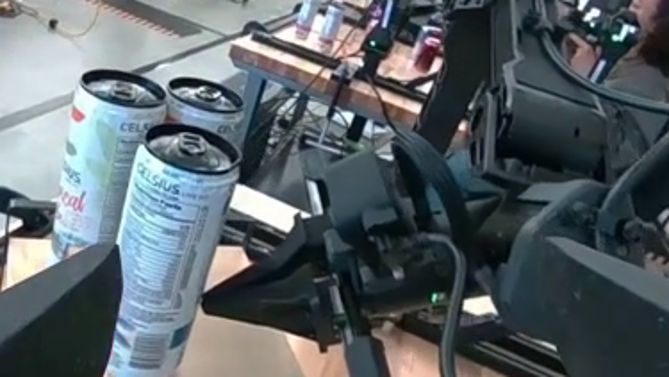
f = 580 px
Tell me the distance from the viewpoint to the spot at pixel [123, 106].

32.9 centimeters from the camera.

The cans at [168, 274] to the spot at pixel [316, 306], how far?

That's roughly 8.5 centimeters.

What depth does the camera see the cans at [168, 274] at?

I'd say 31.6 centimeters.

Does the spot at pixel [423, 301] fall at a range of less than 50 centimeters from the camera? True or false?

True

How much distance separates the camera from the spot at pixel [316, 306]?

Around 33.0 centimeters.

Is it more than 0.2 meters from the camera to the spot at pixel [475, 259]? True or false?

True

